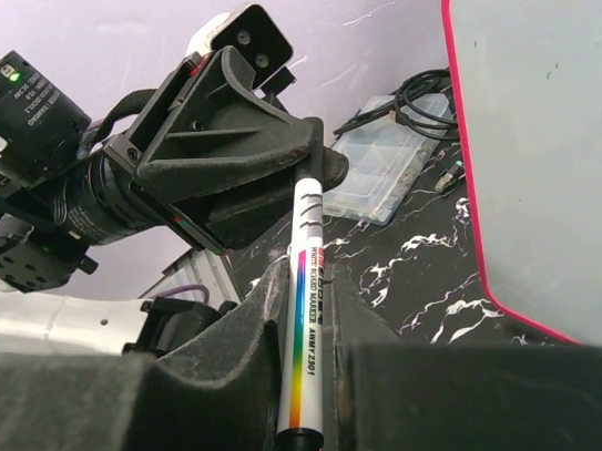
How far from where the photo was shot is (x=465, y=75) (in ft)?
1.036

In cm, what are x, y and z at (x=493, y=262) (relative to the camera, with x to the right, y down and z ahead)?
(15.9, 3.0, 38.5)

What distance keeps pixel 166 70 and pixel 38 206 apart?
0.405 m

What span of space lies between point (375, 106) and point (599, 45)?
0.458 meters

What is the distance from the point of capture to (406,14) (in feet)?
2.395

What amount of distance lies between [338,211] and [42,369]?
57.9 cm

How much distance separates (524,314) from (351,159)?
1.085ft

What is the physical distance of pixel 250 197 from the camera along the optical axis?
212 millimetres

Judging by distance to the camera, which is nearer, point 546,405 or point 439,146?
point 546,405

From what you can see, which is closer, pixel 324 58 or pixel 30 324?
pixel 30 324

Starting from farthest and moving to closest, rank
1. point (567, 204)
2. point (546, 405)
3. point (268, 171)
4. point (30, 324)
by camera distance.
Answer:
point (30, 324), point (567, 204), point (268, 171), point (546, 405)

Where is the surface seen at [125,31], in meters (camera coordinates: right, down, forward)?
(-0.218, -0.243, 0.609)

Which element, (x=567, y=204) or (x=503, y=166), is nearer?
(x=567, y=204)

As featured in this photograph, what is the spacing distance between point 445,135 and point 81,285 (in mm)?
574

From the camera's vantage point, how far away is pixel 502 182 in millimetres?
338

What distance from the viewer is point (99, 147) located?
0.285 metres

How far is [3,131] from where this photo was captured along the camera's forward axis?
25.5 centimetres

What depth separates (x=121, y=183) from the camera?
0.851 ft

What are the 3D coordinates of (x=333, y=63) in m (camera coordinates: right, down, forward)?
(0.050, -0.246, 0.724)

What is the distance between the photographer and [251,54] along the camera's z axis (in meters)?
0.299

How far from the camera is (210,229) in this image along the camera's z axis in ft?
0.761

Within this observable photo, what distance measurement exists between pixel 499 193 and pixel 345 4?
463 mm

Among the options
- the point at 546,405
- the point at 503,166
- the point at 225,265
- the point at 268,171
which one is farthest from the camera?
the point at 225,265
